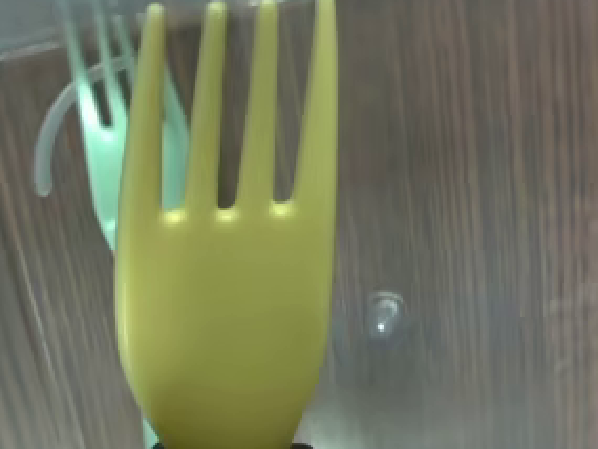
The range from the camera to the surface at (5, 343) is 0.167 m.
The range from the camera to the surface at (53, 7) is 0.149 m.
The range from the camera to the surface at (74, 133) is 0.156 m.
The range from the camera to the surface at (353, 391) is 0.177 m.
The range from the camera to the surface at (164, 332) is 0.085 m.
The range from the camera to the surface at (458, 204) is 0.167 m.
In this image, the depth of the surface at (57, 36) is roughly 0.150 m.
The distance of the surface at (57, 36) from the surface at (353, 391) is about 0.113 m.
